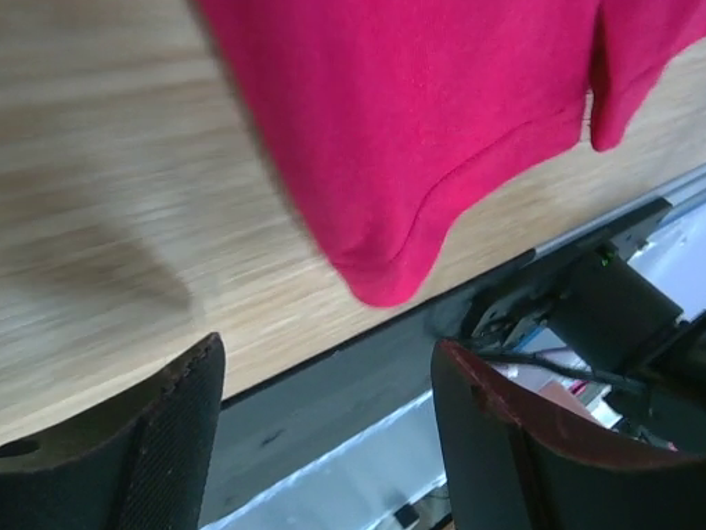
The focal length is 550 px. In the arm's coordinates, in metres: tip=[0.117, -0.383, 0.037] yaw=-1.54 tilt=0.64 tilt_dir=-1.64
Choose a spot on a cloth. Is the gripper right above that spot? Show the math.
Cloth: at (407, 79)
Where the gripper would land: (276, 285)
Gap right in the image ≈ 0.036 m
Gap up in the image ≈ 0.059 m
Image right, in the arm's axes = (cos(yaw), sin(yaw)) = (cos(-1.54), sin(-1.54)) = (0.031, -1.000)
Image up, in the arm's axes = (-sin(yaw), cos(yaw)) = (1.000, 0.031)
Move = gap right · image right + gap up · image up = 0.036 · (0.031, -1.000) + 0.059 · (1.000, 0.031) = (0.060, -0.034) m
Target = tip + move = (0.117, -0.383) + (0.060, -0.034) = (0.177, -0.417) m
Distance to move = √(0.060² + (-0.034)²) = 0.069 m
Lined up (within 0.02 m)? 0.069 ≥ 0.02, so no
